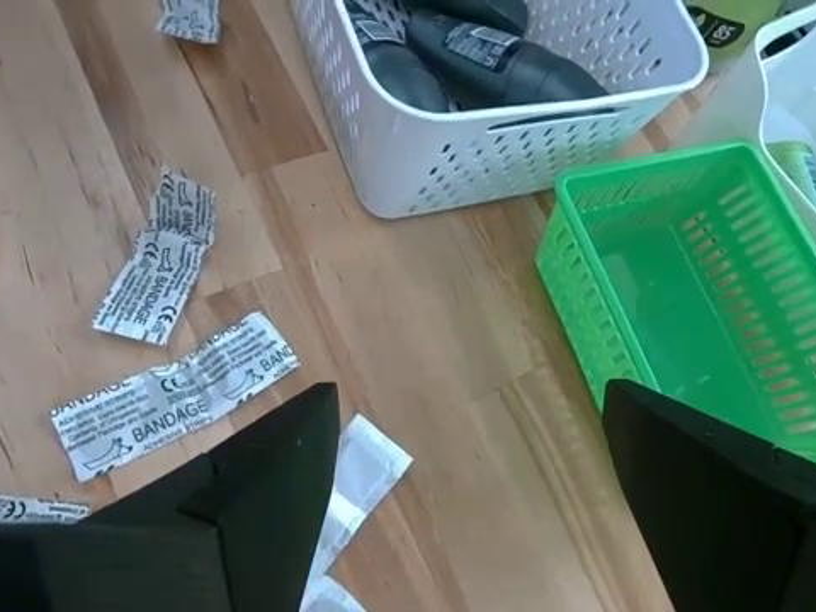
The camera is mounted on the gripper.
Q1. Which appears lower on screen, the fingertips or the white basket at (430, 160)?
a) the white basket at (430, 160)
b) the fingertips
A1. b

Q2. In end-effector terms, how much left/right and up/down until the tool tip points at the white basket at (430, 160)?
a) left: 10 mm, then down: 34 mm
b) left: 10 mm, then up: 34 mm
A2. b

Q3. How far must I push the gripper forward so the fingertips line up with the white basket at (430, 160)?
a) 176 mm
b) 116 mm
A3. b

